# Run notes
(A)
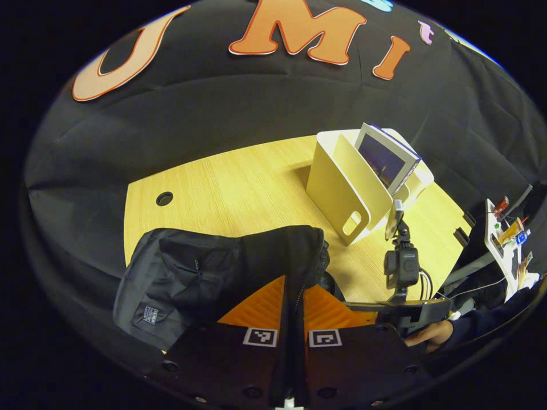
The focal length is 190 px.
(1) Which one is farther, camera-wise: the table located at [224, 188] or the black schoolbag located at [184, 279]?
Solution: Between the table located at [224, 188] and the black schoolbag located at [184, 279], the one lying at greater depth is the table.
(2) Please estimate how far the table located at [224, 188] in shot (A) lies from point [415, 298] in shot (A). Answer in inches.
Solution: The distance separating the table located at [224, 188] in shot (A) and point [415, 298] in shot (A) is roughly 25.4 in.
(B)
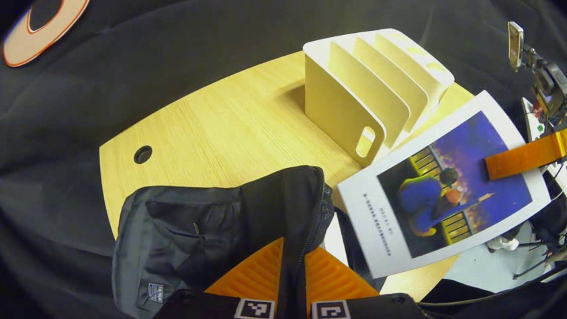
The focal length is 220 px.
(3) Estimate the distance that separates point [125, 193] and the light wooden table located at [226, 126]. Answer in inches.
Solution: Measured in 3D, the distance from point [125, 193] to the light wooden table located at [226, 126] is 12.3 in.
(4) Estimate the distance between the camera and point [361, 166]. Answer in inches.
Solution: In this image, the depth of point [361, 166] is roughly 17.0 in.
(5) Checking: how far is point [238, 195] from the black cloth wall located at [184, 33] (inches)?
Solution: The straight-line distance between point [238, 195] and the black cloth wall located at [184, 33] is 17.1 in.
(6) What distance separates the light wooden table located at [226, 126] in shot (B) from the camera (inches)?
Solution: The image puts the light wooden table located at [226, 126] in shot (B) at a depth of 19.8 in.
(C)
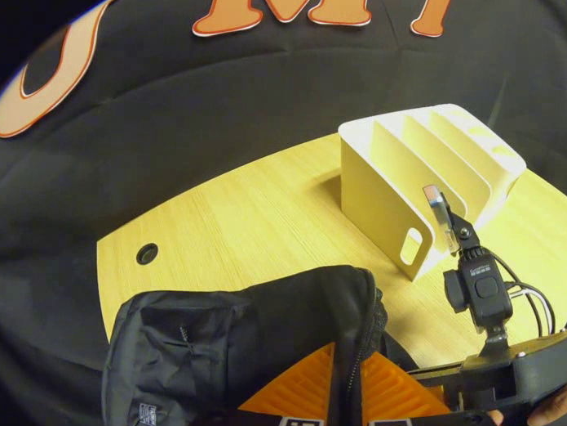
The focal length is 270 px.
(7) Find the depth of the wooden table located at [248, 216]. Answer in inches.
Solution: Looking through the camera, the wooden table located at [248, 216] is about 21.3 in away.
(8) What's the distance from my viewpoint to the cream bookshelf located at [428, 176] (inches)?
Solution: From the lens, the cream bookshelf located at [428, 176] is about 14.0 in away.
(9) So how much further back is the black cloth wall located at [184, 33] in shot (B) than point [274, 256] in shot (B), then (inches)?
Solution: Measured from the camera, the black cloth wall located at [184, 33] in shot (B) sits behind point [274, 256] in shot (B) by 10.7 in.
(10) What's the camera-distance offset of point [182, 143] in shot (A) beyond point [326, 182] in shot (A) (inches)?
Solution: The difference in camera distance, point [182, 143] in shot (A) minus point [326, 182] in shot (A), is 2.9 in.
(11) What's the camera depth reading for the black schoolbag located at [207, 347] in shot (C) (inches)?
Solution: The distance between the camera and the black schoolbag located at [207, 347] in shot (C) comes out to 10.4 in.
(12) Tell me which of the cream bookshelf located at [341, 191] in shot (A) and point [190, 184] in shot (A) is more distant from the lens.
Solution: Looking at the cream bookshelf located at [341, 191] in shot (A) and point [190, 184] in shot (A), the one further back is point [190, 184] in shot (A).
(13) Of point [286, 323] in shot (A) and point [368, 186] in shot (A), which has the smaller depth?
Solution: Of point [286, 323] in shot (A) and point [368, 186] in shot (A), the camera is closer to point [286, 323] in shot (A).
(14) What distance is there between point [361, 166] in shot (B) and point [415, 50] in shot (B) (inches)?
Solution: The straight-line distance between point [361, 166] in shot (B) and point [415, 50] in shot (B) is 15.6 in.
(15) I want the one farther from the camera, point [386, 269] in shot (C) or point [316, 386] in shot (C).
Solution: Comparing how far point [386, 269] in shot (C) and point [316, 386] in shot (C) are from the camera, the farther is point [386, 269] in shot (C).
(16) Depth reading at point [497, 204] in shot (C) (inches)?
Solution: The estimated depth of point [497, 204] in shot (C) from the camera is 16.9 in.
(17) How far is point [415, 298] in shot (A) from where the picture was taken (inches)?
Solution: Point [415, 298] in shot (A) sits 12.2 in from the camera.
